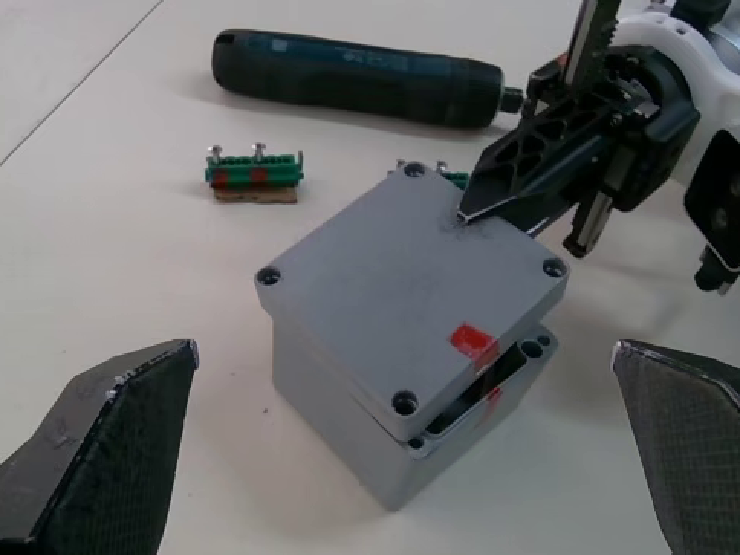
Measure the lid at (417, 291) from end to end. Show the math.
Physical span ≈ 7.0 cm
Edges: (342, 211), (487, 367)
Apparent span = √((487 - 342)² + (367 - 211)²) = 213 px
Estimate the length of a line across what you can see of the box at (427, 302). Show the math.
Physical span ≈ 9.8 cm
Edges: (303, 416), (511, 227)
Apparent span = √((511 - 303)² + (416 - 227)²) = 281 px
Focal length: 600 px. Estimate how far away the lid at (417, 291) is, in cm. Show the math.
Depth = focal length · physical span / apparent span = 600 · 7.0 / 213 = 19.7 cm
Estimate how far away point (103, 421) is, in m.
0.069
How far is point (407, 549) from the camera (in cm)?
20.2
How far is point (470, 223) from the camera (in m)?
0.197
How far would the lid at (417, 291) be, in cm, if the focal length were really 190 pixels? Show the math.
Depth = focal length · physical span / apparent span = 190 · 7.0 / 213 = 6.2 cm
